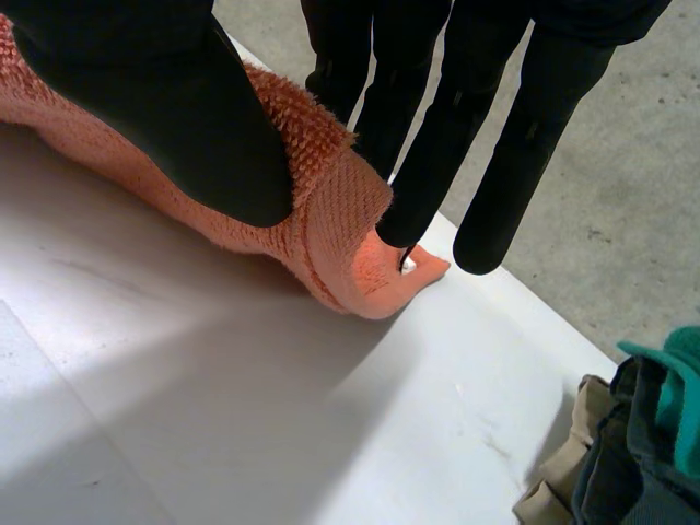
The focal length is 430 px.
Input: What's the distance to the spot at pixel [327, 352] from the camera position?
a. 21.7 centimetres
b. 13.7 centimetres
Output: a. 21.7 centimetres
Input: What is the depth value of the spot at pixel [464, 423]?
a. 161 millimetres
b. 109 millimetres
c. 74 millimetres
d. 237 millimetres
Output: d. 237 millimetres
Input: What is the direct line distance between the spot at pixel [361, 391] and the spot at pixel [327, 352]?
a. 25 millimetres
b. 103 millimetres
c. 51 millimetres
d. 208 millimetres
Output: a. 25 millimetres
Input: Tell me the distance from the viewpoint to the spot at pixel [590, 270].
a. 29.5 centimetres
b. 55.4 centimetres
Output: b. 55.4 centimetres
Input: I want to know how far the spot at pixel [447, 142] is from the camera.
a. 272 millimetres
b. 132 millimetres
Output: b. 132 millimetres
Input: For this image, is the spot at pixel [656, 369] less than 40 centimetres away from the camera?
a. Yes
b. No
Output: a. Yes
